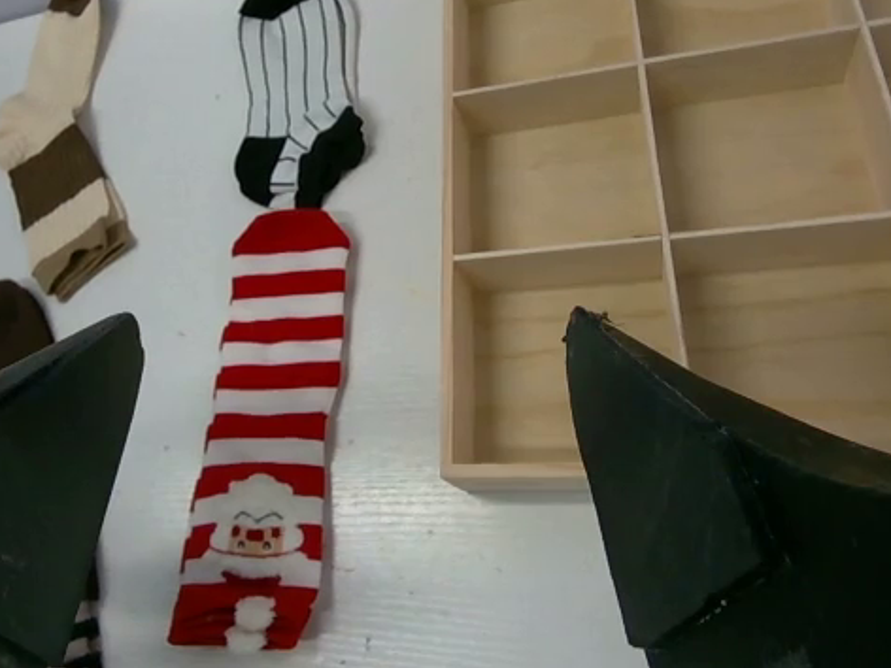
- What size is the sock located at x=253, y=548 along its longest edge?
[a] 13.5 centimeters
[b] 25.3 centimeters
[c] 47.4 centimeters
- b
- I'm trying to figure out if the fabric located at x=68, y=206 or the sock located at x=253, y=548 is closer to the camera. Which?
[a] the sock
[b] the fabric
- a
